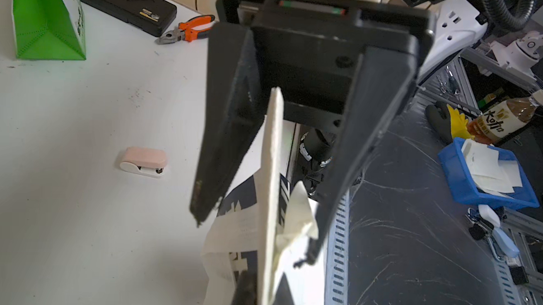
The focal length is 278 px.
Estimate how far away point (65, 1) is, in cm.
41.7
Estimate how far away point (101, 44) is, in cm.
52.0
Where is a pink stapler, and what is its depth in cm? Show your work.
Position in the image: (144, 163)
Edge pixels: (120, 156), (166, 165)
Apparent span = √((166 − 120)² + (165 − 156)²) = 47 px
Physical span ≈ 6.7 cm
Depth = focal length × physical span ÷ apparent span = 278 × 6.7 ÷ 47 = 39.6 cm
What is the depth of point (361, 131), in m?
0.113
